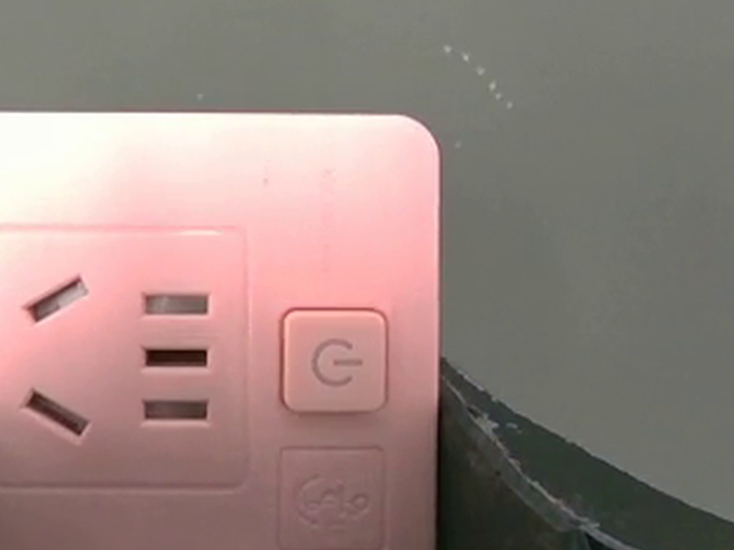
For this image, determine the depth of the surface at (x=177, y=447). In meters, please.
0.11 m

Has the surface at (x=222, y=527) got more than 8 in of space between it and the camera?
Nope

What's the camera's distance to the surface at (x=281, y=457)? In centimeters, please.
11 cm

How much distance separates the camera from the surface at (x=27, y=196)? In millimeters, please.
105 mm

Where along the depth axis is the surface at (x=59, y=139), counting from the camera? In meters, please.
0.11 m

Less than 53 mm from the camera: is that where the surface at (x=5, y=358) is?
Nope

